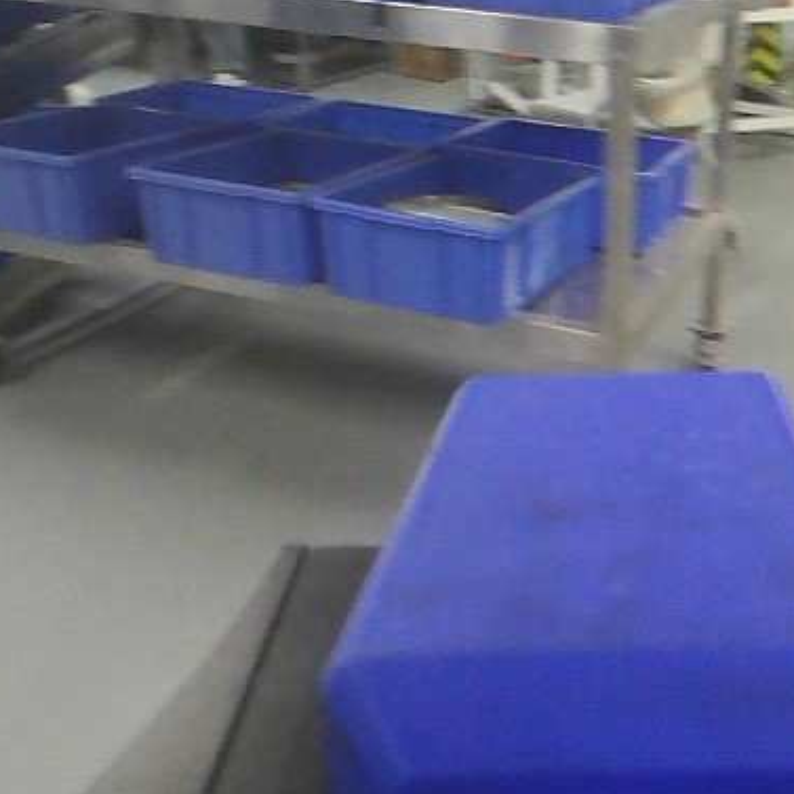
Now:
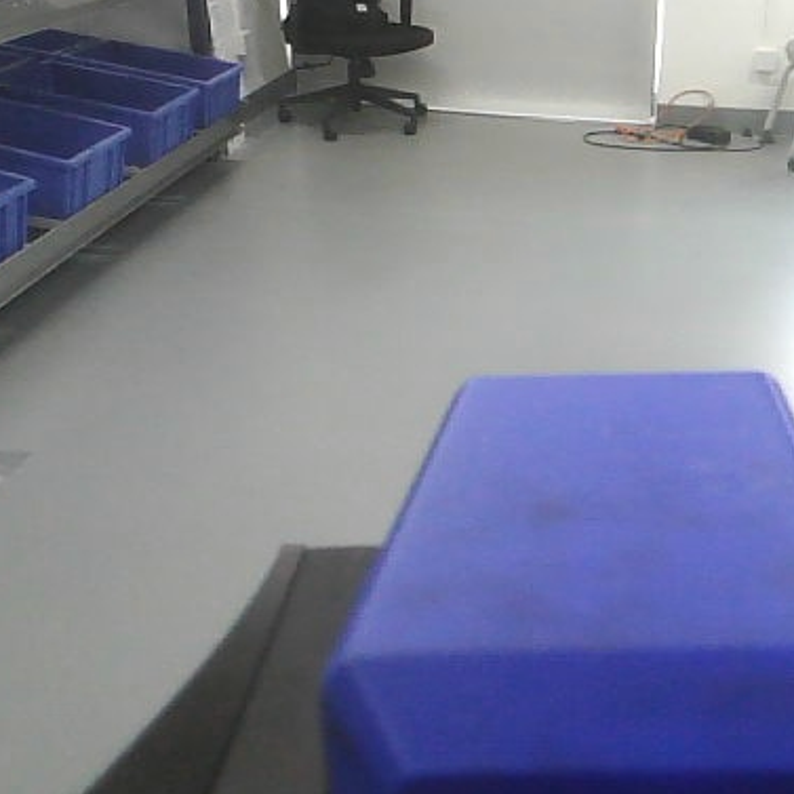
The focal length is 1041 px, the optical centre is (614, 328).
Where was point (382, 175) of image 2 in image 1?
hidden
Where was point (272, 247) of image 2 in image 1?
hidden
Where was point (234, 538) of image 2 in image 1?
[230, 549]
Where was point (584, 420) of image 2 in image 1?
moved
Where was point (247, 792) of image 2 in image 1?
on the gripper
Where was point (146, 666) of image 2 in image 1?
[142, 678]
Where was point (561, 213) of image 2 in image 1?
hidden
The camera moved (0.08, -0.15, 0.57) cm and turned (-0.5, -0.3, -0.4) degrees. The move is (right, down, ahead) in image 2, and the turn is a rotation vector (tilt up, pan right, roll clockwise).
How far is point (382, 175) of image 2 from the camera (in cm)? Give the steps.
In image 1: hidden, so can't triangulate
Estimated depth: about 362.6 cm
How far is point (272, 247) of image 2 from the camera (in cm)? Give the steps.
In image 1: hidden, so can't triangulate
Estimated depth: about 296.2 cm
